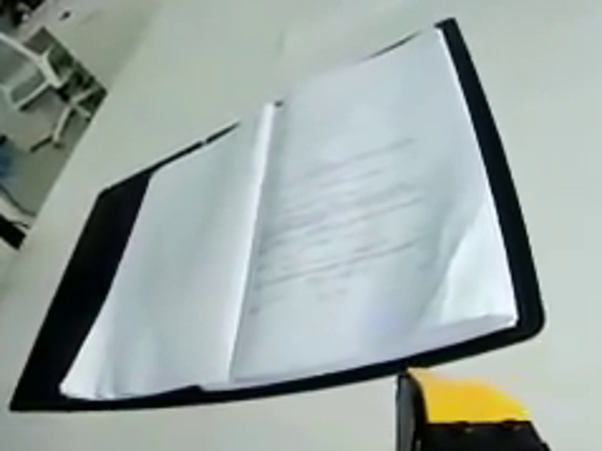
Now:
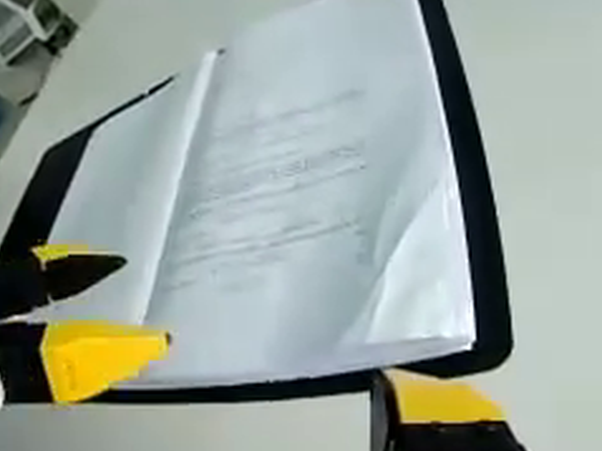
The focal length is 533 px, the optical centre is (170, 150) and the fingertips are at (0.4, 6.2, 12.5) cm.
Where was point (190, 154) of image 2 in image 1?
[263, 193]
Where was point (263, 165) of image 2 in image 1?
[334, 200]
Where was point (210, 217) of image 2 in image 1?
[292, 244]
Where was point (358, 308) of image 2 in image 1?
[428, 304]
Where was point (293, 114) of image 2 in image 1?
[356, 158]
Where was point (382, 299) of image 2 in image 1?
[447, 294]
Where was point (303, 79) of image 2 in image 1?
[361, 129]
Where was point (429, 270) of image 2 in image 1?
[481, 271]
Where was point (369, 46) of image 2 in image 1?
[416, 102]
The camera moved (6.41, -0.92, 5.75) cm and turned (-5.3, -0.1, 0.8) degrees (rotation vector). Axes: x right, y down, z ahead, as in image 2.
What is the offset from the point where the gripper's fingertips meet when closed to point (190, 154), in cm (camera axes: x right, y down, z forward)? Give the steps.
In image 1: (263, 193)
Lens distortion: small
Without the rotation = (263, 193) rotated by (5.3, 0.1, -0.8) degrees = (264, 142)
Parallax in x = 264 - 190 = 74 px
Pixels from centre = 264 - 170 = 94 px
Depth = (focal length * move right - pixels from centre * move ahead) / parallax = (533 * 6.41 - 94 * 5.75) / 74 = (3416.53 - 540.5) / 74 = 2876.03 / 74 = 38.9 cm
Right of the camera = (x - centre x) * depth / focal length = (190 - 170) * 38.9 / 533 = 1.5 cm
Down from the camera = (y - centre y) * depth / focal length = (154 - 150) * 38.9 / 533 = 0.3 cm
Offset = (right, down, depth) - fingertips = (1.5, 0.3, 38.9) - (0.4, 6.2, 12.5) = (1.1, -5.9, 26.4) cm
Between the fingers? no
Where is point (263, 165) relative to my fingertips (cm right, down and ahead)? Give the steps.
In image 1: (334, 200)
Lens distortion: too large to triangulate
Estimated depth: about 31.8 cm
Right of the camera = (x - centre x) * depth / focal length = (263 - 170) * 31.8 / 533 = 5.5 cm
Down from the camera = (y - centre y) * depth / focal length = (165 - 150) * 31.8 / 533 = 0.9 cm
Offset = (right, down, depth) - fingertips = (5.5, 0.9, 31.8) - (0.4, 6.2, 12.5) = (5.1, -5.3, 19.3) cm
Between the fingers? no
